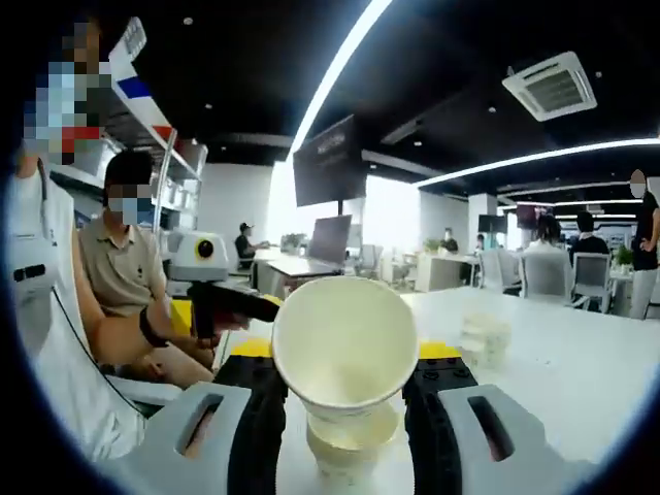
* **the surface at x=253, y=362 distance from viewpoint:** 0.07 m.
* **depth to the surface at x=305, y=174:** 1.19 m.
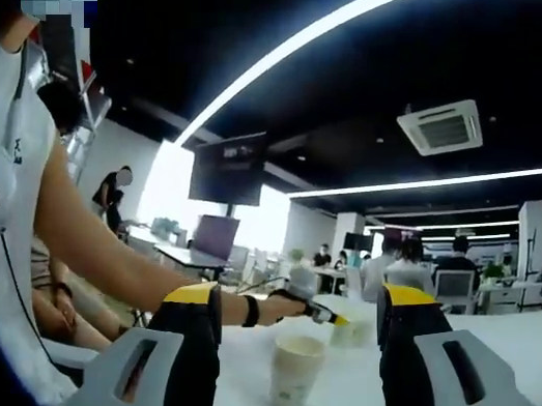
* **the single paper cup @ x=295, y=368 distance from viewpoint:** 0.22 m.
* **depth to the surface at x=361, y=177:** 4.73 m.
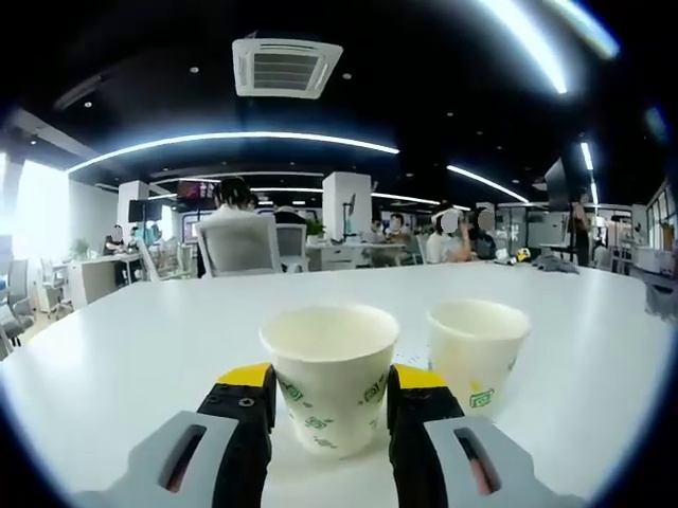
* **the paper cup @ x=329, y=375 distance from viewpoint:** 0.09 m.
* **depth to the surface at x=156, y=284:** 0.56 m.
